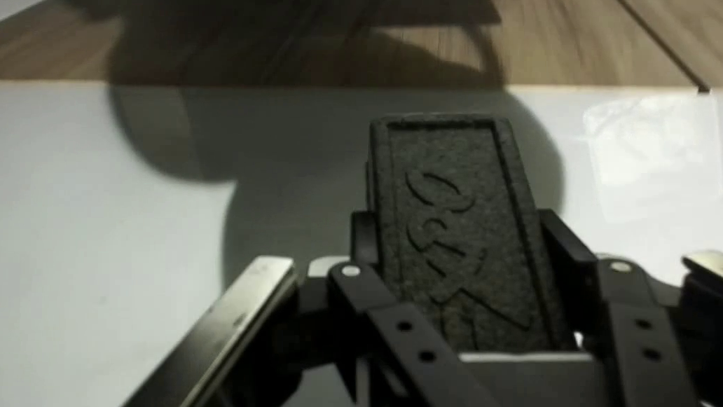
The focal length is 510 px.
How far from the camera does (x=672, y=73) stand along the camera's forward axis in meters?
0.515

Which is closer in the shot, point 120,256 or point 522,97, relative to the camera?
point 120,256

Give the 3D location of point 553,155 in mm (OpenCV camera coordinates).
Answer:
(155, -39, 411)

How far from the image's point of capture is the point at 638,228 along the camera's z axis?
1.110ft

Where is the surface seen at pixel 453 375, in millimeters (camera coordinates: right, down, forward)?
(14, 27, 80)

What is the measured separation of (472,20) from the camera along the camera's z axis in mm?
671

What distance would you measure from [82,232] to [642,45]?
1.929 feet

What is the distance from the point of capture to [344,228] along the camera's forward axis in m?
0.354

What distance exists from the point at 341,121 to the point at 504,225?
338 millimetres

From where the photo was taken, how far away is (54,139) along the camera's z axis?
48.0 cm

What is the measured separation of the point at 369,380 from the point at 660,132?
419 millimetres

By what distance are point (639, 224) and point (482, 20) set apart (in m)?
0.417

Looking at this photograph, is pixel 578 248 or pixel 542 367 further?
pixel 578 248

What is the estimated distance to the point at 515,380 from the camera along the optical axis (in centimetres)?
9.0

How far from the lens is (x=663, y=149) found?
41.0 cm

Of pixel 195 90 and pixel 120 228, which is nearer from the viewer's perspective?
pixel 120 228

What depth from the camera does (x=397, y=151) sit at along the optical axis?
6.78 inches
